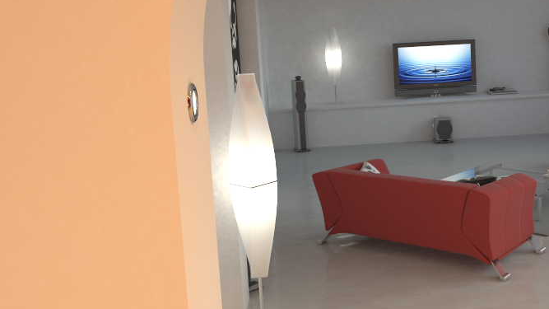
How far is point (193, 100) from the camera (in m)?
1.887
